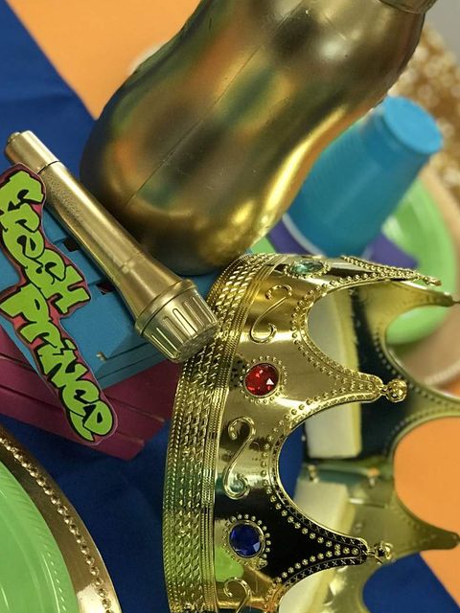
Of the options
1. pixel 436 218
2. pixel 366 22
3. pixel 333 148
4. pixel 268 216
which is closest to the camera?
pixel 366 22

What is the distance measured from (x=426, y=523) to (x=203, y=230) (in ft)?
0.77

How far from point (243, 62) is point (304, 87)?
3 cm

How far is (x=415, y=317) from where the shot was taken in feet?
2.43

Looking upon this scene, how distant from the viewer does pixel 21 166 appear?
47cm

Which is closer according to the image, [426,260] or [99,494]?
[99,494]

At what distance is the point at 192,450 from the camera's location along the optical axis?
0.46 metres

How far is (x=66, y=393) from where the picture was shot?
1.57 ft

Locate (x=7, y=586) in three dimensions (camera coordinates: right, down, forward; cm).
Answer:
(-11, 13, 45)

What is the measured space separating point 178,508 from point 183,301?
10 centimetres

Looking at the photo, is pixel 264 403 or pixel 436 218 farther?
pixel 436 218

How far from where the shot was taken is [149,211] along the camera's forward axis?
0.49 meters

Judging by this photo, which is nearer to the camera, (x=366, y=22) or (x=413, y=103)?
(x=366, y=22)

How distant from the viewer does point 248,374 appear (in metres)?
0.47

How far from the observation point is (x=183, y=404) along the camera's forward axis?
1.53 ft

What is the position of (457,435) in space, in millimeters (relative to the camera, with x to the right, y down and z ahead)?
(174, 98, 741)

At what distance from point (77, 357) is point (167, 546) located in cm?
10

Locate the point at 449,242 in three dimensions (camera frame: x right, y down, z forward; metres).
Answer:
(0.19, -0.06, 0.84)

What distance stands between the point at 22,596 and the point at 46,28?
1.59 ft

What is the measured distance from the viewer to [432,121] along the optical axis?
70 cm

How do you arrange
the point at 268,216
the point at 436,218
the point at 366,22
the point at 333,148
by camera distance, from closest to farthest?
the point at 366,22 < the point at 268,216 < the point at 333,148 < the point at 436,218

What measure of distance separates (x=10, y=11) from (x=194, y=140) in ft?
1.16

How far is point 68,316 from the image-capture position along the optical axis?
483mm
